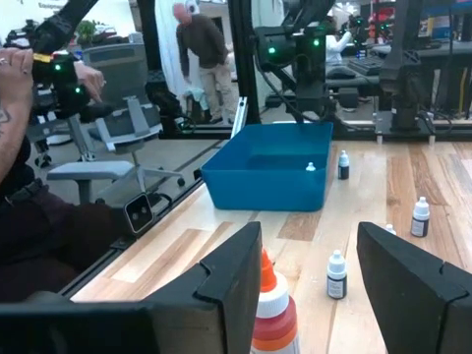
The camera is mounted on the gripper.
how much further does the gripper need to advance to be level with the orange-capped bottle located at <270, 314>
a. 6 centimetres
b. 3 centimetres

a

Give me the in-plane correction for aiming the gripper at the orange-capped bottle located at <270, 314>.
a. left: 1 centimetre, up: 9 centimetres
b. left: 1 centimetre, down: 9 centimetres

b

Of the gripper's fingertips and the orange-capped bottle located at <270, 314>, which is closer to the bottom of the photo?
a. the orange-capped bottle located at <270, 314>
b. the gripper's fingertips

a

